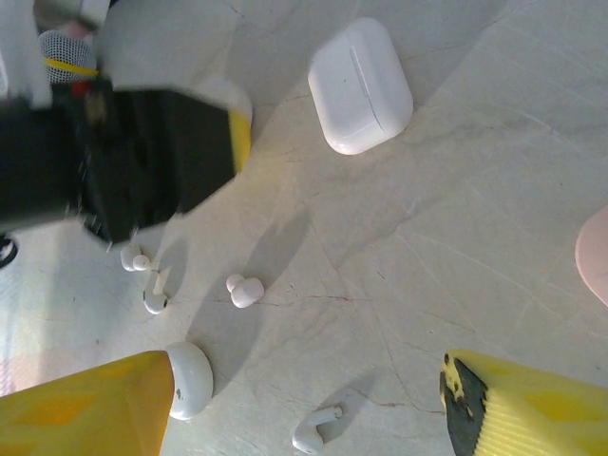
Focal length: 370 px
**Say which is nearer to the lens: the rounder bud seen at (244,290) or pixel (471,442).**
Pixel (471,442).

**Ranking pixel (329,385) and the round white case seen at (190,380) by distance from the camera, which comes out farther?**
The round white case seen at (190,380).

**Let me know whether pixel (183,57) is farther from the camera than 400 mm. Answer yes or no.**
No.

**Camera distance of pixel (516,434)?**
62 mm.

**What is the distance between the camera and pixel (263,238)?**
226 mm.

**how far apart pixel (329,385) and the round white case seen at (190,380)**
95 mm.

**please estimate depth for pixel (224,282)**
245 mm.

